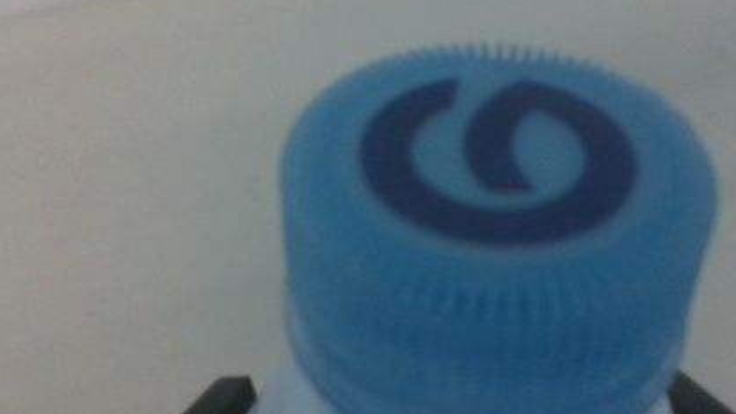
depth to the blue cap @ [498, 237] (centimetres) = 35.9
